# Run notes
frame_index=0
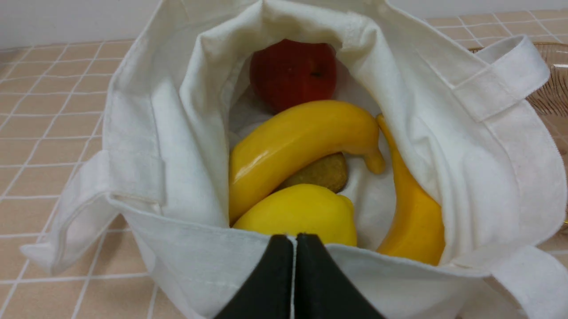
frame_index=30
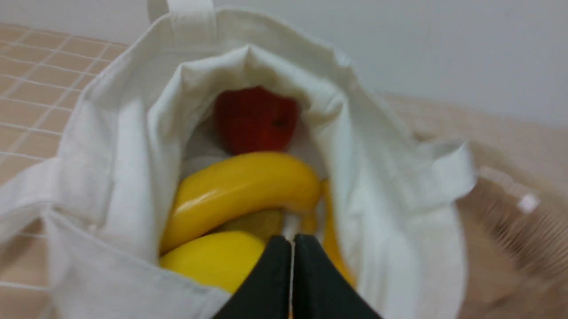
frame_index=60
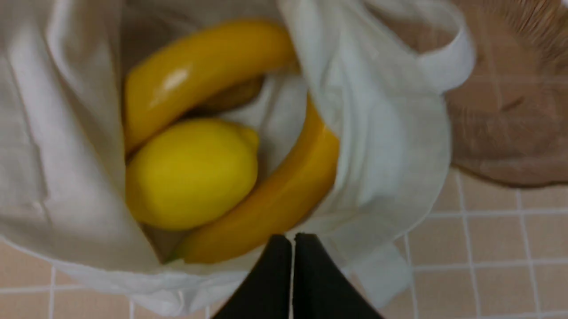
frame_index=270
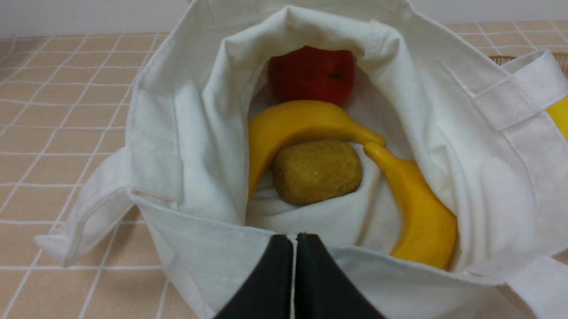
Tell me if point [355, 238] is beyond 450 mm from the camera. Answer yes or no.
No.
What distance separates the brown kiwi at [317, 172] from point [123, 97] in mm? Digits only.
307
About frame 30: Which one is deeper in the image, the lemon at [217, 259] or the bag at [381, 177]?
bag
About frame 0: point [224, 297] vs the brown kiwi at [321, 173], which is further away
brown kiwi at [321, 173]
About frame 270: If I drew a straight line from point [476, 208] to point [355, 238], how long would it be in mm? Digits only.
84
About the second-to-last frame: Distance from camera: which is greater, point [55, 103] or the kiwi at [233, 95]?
kiwi at [233, 95]
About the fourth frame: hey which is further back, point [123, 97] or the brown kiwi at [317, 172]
point [123, 97]
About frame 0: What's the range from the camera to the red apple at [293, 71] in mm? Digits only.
307
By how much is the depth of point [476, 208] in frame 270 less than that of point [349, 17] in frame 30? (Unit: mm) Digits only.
358
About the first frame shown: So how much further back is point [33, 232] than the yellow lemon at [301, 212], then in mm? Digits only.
110
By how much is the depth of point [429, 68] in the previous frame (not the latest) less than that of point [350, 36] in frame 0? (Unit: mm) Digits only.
37
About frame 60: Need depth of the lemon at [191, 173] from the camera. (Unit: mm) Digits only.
217
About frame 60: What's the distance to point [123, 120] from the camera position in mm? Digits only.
216
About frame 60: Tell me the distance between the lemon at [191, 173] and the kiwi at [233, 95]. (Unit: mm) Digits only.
83
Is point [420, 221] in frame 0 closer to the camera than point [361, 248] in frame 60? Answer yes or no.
No.
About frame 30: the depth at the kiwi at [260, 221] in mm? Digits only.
296
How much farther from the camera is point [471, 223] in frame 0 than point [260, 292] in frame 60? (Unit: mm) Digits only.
136
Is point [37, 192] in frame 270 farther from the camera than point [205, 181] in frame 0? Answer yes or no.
Yes.
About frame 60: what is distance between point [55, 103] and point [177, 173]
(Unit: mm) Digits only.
69
